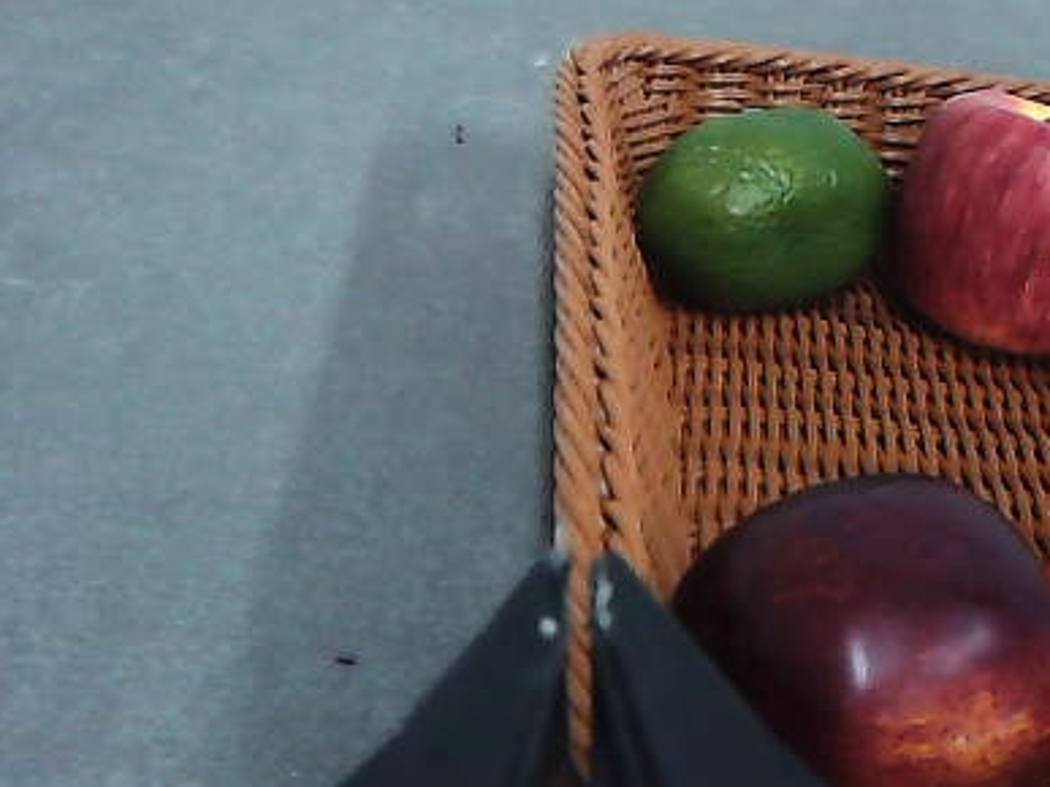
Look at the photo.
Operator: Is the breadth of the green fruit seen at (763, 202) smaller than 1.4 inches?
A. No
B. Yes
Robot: A.
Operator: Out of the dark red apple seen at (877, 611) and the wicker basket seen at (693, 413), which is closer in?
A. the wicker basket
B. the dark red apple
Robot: B.
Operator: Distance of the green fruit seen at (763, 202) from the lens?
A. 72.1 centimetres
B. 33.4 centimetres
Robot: B.
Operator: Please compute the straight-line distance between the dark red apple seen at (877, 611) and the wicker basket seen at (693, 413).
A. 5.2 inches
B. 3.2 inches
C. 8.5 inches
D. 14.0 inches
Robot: A.
